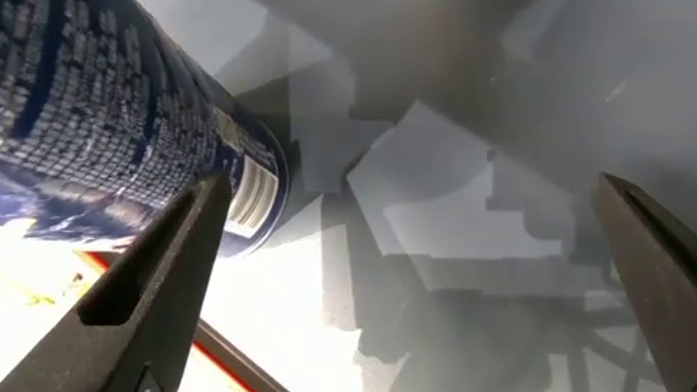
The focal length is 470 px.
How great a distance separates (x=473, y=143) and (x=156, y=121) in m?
0.142

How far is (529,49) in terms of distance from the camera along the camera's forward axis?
217mm

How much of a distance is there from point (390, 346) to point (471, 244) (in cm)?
5.4

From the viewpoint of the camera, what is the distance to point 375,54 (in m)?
0.227

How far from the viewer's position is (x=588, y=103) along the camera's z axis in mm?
206

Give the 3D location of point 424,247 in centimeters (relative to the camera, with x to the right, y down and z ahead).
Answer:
(3.3, 2.2, 20.1)

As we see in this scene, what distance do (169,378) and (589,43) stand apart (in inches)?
8.56

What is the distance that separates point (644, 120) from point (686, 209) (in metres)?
0.042

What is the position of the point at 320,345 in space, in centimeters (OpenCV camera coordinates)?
(-1.1, 6.1, 19.7)

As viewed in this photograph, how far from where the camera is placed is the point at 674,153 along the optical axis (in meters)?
0.196

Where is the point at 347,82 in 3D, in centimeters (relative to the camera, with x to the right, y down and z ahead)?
(0.1, -5.4, 22.5)

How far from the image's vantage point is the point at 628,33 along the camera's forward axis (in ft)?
0.694

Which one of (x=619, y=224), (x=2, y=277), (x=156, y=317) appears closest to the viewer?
(x=156, y=317)

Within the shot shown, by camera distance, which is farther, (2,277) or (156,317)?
(2,277)

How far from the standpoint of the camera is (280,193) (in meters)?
0.203

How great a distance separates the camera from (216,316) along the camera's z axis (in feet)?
0.675

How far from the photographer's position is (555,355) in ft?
0.599

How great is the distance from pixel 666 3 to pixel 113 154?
0.242 meters

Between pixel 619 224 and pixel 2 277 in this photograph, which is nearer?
pixel 619 224

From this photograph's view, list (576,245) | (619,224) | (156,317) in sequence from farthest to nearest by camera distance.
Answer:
(576,245), (619,224), (156,317)

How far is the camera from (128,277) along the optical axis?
9.0 centimetres

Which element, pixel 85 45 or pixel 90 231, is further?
pixel 90 231
